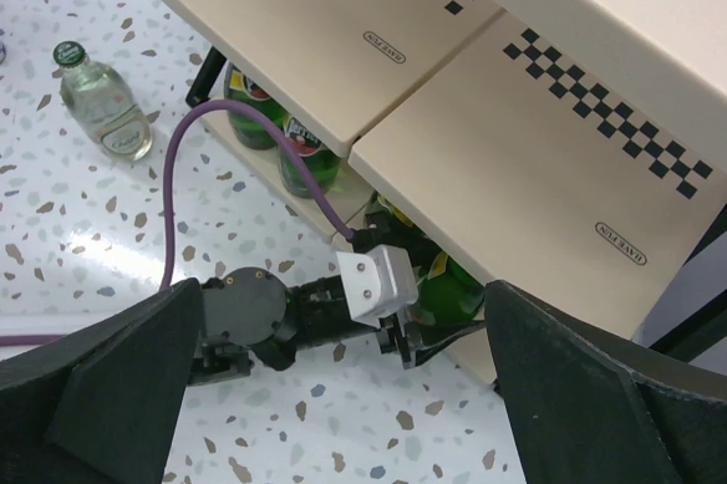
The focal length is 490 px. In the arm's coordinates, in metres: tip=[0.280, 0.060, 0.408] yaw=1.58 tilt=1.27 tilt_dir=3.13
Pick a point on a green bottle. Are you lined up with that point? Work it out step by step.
Green bottle: at (320, 161)
Going straight down, the gripper lands at: (321, 392)
Error right in the image ≈ -0.007 m
Error up in the image ≈ 0.208 m
Image right, in the arm's axes = (cos(yaw), sin(yaw)) = (cos(1.58), sin(1.58)) = (-0.009, 1.000)
Image up, in the arm's axes = (-sin(yaw), cos(yaw)) = (-1.000, -0.009)
Move = error right × image right + error up × image up = -0.007 × (-0.009, 1.000) + 0.208 × (-1.000, -0.009) = (-0.208, -0.009) m
Goal = tip + move = (0.280, 0.060) + (-0.208, -0.009) = (0.072, 0.051) m
Length of the move = √((-0.208)² + (-0.009)²) = 0.208 m
Lined up (within 0.02 m)? 0.208 ≥ 0.02, so no
